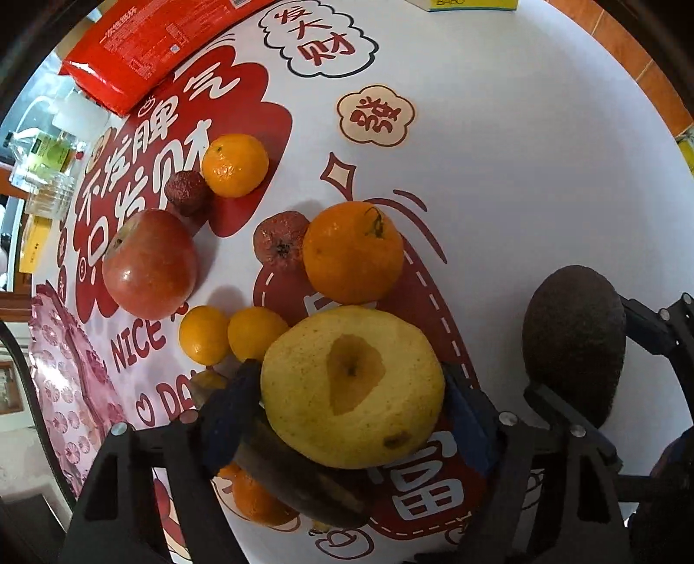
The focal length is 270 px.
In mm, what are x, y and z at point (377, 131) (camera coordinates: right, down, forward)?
(19, -99, 140)

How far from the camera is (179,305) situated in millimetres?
143

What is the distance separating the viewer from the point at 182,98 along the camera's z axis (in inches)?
7.13

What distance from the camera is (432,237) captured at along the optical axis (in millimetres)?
132

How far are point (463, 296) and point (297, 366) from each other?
9.0 centimetres

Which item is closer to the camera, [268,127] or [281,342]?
[281,342]

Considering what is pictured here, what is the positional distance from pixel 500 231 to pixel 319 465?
146 mm

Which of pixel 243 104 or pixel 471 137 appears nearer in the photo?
pixel 471 137

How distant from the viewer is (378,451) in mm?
77

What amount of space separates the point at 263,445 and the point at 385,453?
0.05 m

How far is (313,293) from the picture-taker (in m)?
0.14

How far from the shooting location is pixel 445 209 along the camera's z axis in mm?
131

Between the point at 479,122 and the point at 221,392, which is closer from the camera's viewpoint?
the point at 221,392

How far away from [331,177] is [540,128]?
152 mm

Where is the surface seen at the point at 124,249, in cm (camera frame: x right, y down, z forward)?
(-12.2, -2.5, 10.8)

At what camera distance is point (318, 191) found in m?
0.14

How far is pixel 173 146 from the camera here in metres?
0.17

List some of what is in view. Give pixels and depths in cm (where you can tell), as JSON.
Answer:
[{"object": "red apple", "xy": [150, 263], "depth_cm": 11.3}, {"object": "pink patterned tray", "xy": [70, 386]}, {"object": "yellow pear-like fruit", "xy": [352, 386], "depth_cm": 8.6}]
